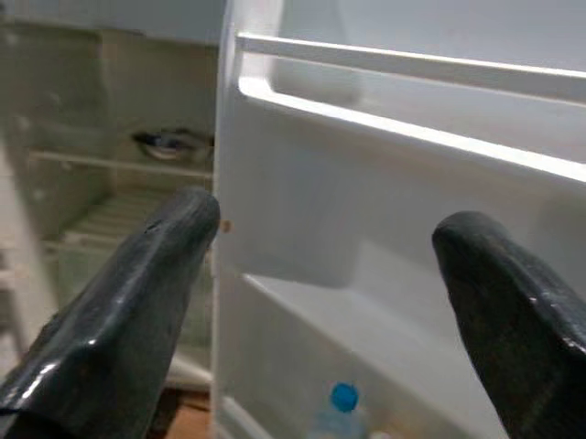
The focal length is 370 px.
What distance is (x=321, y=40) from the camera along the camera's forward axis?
1.171 ft

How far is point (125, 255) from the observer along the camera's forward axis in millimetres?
68

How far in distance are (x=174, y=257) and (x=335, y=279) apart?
368 mm

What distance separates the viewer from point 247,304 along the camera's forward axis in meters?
0.461

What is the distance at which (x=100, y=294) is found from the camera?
0.061m

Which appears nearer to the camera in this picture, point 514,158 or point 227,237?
point 514,158

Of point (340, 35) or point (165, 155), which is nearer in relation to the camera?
point (340, 35)

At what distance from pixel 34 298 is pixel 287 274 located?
542 mm

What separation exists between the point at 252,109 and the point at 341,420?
1.224 feet

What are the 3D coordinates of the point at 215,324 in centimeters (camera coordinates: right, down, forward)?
(-9.5, 14.0, 47.9)

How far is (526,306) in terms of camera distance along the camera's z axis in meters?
0.065

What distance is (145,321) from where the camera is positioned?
0.207 feet

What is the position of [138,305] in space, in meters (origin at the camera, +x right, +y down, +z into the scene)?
(-0.025, 0.015, 0.061)

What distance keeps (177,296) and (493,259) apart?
66 mm

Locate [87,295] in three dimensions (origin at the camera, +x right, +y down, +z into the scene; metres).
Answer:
(-0.033, 0.013, 0.061)

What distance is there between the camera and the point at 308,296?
0.413 metres

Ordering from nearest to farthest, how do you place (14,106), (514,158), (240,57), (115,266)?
(115,266) → (514,158) → (240,57) → (14,106)

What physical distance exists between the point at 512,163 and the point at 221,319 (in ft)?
1.237

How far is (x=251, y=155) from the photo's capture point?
38.8 centimetres

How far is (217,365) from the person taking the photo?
20.20 inches

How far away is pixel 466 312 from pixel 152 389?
0.071m

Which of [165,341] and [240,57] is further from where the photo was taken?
[240,57]

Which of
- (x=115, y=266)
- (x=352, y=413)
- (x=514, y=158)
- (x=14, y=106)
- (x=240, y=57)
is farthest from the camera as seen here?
(x=14, y=106)
